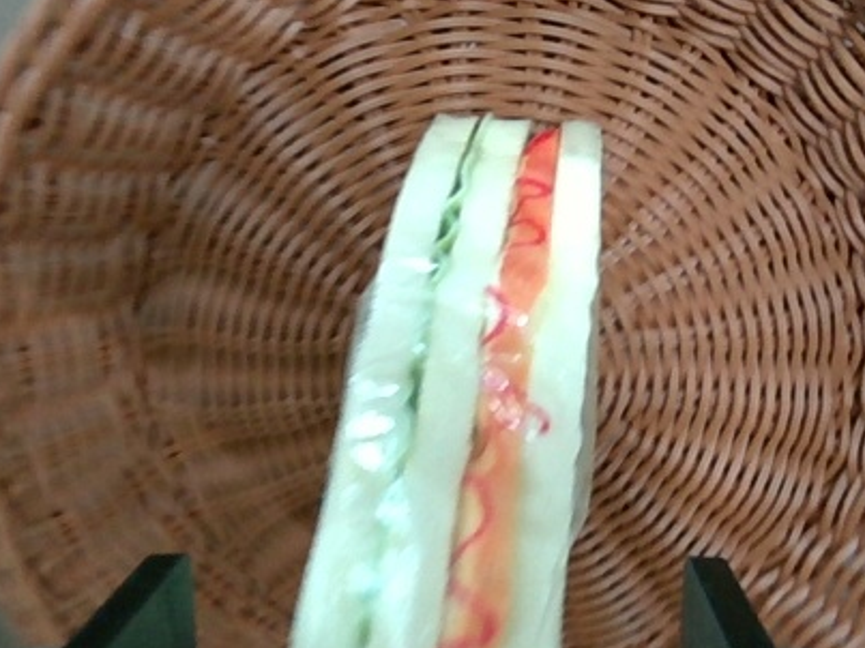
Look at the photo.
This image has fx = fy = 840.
### to point at the round brown basket @ (846, 204) how must the gripper move in left right and up down
(in meters) Just the number. Positive means right and up.
(0.111, 0.067)

### Is the gripper going to be short of the round brown basket @ (846, 204) even after moving 0.13 m in the direction it points? Answer yes or no.
no

